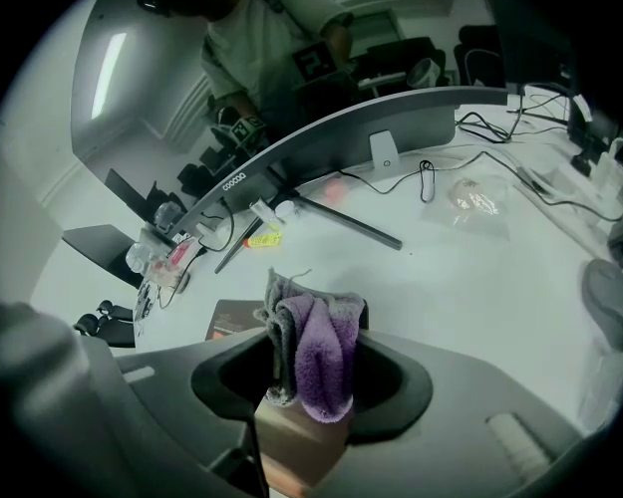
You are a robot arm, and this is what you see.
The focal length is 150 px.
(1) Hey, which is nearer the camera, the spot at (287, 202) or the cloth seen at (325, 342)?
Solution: cloth seen at (325, 342)
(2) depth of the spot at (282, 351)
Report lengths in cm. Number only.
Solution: 8.3
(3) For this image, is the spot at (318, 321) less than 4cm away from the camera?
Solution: No.
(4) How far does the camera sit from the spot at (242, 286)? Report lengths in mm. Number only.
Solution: 218
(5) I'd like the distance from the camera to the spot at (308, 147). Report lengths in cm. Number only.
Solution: 21.3
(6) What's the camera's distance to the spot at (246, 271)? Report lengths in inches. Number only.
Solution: 9.3
